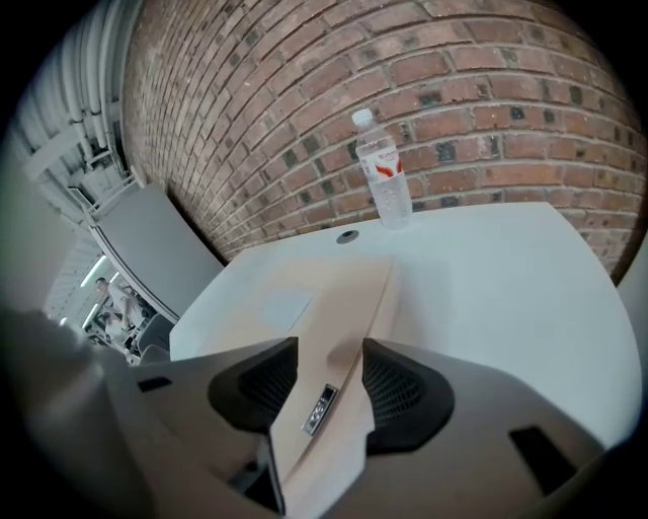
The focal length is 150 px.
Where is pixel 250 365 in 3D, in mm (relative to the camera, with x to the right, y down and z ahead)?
(-34, 45, 57)

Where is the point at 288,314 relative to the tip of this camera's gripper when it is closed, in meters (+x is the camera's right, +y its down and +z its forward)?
(-0.039, 0.007, 0.065)

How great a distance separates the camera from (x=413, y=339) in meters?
0.146

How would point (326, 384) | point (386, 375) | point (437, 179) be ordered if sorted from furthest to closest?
point (437, 179)
point (326, 384)
point (386, 375)

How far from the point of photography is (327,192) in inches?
15.82

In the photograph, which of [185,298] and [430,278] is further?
[185,298]

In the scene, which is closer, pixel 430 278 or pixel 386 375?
pixel 386 375

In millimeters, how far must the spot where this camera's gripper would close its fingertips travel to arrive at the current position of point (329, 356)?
25

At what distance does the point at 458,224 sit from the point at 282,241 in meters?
0.555

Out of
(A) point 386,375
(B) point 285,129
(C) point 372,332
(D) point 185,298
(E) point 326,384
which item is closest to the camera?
(A) point 386,375

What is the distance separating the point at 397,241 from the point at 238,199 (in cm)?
62.8

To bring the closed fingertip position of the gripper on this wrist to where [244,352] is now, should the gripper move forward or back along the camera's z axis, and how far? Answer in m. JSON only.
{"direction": "back", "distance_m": 0.038}

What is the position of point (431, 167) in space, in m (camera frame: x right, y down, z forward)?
(0.219, -0.202, 0.254)

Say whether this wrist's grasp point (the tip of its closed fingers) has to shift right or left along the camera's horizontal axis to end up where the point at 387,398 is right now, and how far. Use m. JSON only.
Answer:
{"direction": "right", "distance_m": 0.039}

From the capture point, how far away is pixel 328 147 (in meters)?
0.313

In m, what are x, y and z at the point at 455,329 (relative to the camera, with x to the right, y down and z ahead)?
(0.136, 0.071, 0.128)

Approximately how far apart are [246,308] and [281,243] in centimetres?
39.3

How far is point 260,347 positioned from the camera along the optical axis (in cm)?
7.9

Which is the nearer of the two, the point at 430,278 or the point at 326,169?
the point at 430,278

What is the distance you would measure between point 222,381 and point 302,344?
99 mm

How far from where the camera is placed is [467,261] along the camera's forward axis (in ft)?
0.565

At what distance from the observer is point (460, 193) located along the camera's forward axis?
0.256 m

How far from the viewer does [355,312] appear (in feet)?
0.443

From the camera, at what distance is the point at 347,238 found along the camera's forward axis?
0.365 metres

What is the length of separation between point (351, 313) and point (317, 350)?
0.146 feet

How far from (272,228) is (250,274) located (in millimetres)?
216

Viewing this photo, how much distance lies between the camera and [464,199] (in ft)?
0.852
